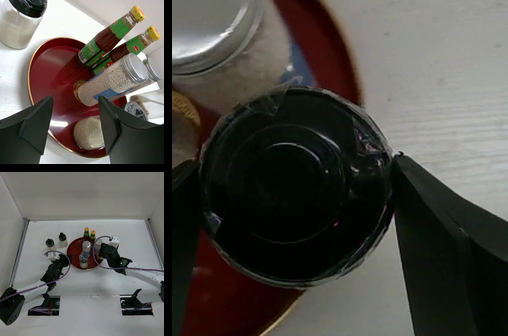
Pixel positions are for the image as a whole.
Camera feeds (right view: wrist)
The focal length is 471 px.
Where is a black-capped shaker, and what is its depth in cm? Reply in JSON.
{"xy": [288, 206], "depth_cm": 12.9}
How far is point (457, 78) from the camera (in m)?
0.305
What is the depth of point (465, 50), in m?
0.309
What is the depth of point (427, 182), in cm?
11.6
